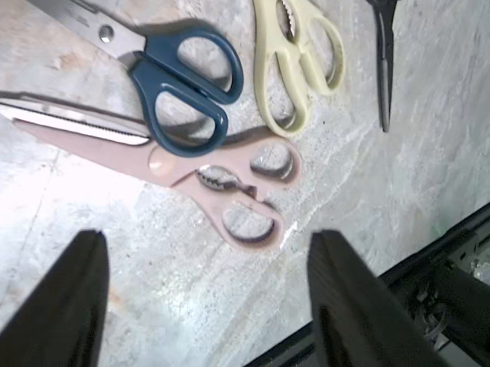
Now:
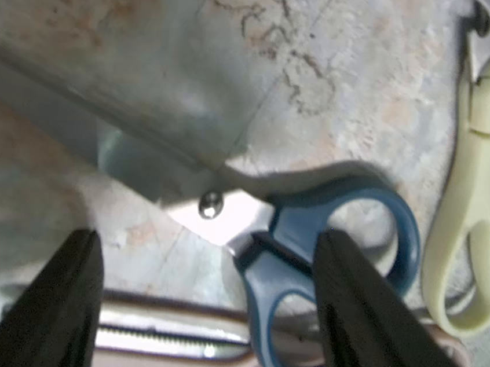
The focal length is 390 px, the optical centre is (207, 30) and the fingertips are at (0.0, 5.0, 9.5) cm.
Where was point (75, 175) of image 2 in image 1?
[24, 21]
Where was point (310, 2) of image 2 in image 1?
out of view
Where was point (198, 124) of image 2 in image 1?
out of view
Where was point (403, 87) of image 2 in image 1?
out of view
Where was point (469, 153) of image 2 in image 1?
[259, 9]
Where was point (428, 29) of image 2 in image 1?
out of view
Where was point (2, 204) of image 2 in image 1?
out of view
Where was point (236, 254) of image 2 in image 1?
[126, 67]
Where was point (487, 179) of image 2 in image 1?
[272, 24]
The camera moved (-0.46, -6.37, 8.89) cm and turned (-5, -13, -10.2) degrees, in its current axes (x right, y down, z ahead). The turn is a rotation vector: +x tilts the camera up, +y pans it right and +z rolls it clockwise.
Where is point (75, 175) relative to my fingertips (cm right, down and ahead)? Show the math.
In image 1: (24, 21)
Lens distortion: small
Without the rotation = (24, 21) rotated by (5, 13, 10.2) degrees = (129, -34)
Disparity in y = -34 - 175 = -209 px
Pixels from centre = -34 - 30 = -64 px
Depth = (focal length * move down - pixels from centre * move ahead) / disparity = (390 * (-6.37) - (-64) * 8.89) / (-209) = (-2484.3 - (-568.96)) / (-209) = -1915.34 / (-209) = 9.2 cm
Right of the camera: about -3.1 cm
Down from the camera: about 3.2 cm
From the fingertips = (right, down, depth) - fingertips = (-3.1, 3.2, 9.2) - (0.0, 5.0, 9.5) = (-3.1, -1.8, -0.3) cm
Between the fingers? no
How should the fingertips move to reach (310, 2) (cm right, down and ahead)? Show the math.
In image 1: out of view, so can't triangulate
Depth: about 10.8 cm
Right of the camera = (x - centre x) * depth / focal length = (310 - 207) * 10.8 / 390 = 2.9 cm
Down from the camera = (y - centre y) * depth / focal length = (2 - 30) * 10.8 / 390 = -0.8 cm
From the fingertips = (right, down, depth) - fingertips = (2.9, -0.8, 10.8) - (0.0, 5.0, 9.5) = (2.9, -5.8, 1.3) cm
Between the fingers? no
